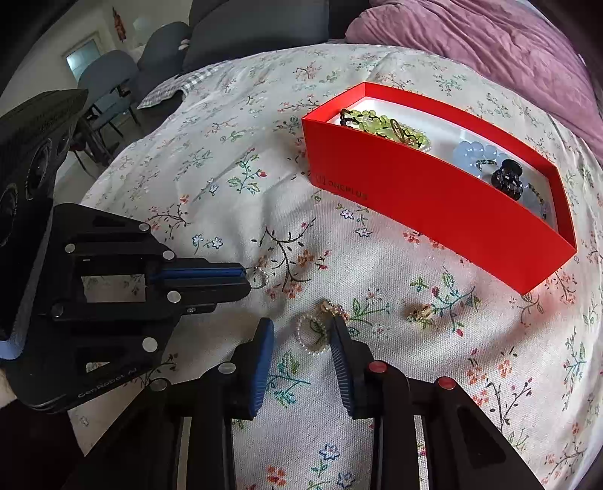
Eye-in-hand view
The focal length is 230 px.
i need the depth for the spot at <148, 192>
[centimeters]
roughly 19.8 centimeters
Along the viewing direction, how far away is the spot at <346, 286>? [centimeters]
roughly 12.3 centimeters
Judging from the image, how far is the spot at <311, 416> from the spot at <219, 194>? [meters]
roughly 0.164 meters
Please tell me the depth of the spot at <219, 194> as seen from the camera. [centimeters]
roughly 16.9 centimeters
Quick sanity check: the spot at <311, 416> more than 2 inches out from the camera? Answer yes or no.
yes
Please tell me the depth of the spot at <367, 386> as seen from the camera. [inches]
roughly 2.8 inches
